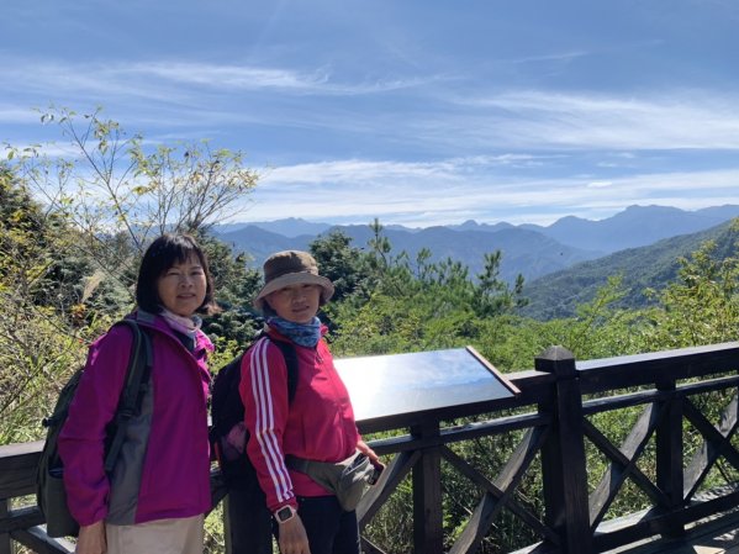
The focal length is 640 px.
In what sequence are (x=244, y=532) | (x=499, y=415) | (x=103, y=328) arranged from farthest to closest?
(x=103, y=328)
(x=499, y=415)
(x=244, y=532)

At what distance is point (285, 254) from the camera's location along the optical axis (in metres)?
1.83

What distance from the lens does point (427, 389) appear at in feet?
7.32

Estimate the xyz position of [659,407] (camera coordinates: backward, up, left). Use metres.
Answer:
(-2.88, -0.59, -1.30)

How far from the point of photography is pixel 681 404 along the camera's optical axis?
9.61ft

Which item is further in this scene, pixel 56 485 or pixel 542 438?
pixel 542 438

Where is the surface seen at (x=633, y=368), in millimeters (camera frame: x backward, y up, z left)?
(-2772, -395, -1140)

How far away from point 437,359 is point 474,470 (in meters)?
0.43

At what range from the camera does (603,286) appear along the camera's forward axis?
6435 mm

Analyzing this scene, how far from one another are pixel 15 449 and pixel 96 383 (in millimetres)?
371

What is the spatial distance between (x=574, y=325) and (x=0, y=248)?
618 centimetres

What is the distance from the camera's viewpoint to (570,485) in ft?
8.42

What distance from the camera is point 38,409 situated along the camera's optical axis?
4248 millimetres

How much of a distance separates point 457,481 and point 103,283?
29.0ft

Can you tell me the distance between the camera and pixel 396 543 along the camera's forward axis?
158 inches

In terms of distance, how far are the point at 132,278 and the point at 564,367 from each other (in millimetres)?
7618

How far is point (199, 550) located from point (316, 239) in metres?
28.2

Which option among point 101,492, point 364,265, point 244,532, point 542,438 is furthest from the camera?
point 364,265

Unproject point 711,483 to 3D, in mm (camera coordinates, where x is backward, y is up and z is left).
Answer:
(-4302, -1382, -2291)

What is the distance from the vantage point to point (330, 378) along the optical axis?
182 centimetres

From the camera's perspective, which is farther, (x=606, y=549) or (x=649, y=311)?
(x=649, y=311)

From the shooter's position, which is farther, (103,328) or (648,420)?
(103,328)

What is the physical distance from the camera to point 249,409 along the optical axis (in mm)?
1637
